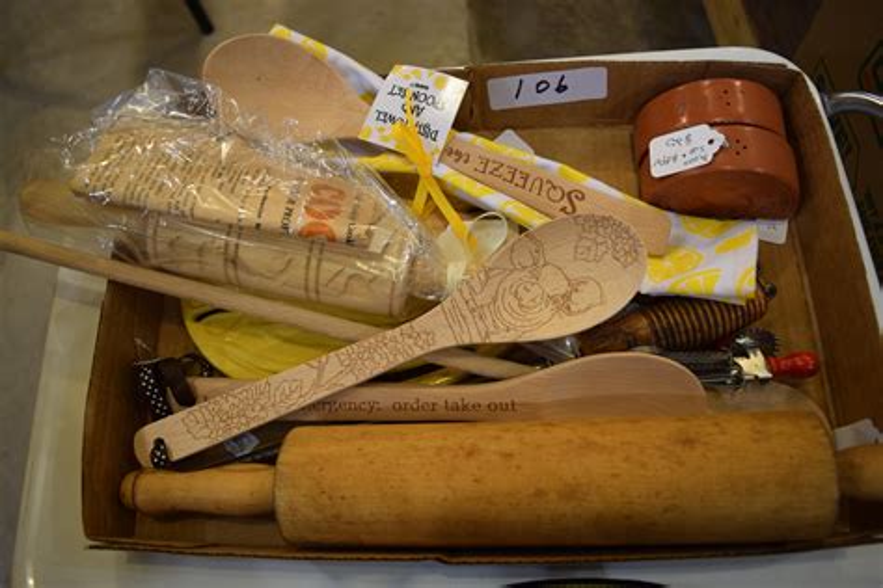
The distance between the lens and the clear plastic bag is 0.553 metres.
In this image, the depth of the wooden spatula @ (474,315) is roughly 0.550 metres.
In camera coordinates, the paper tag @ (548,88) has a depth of 0.654 metres.
